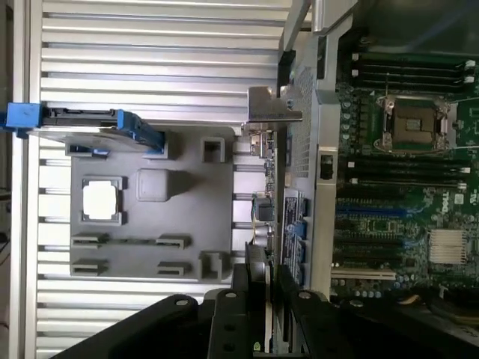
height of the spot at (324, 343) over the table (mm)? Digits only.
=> 326
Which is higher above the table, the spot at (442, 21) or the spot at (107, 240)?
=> spot at (442, 21)
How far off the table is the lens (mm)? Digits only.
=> 401
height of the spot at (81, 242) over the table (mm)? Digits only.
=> 29
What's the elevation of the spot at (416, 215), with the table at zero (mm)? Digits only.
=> 18
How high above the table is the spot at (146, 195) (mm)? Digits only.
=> 145
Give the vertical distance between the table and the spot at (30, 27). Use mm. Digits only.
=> 0
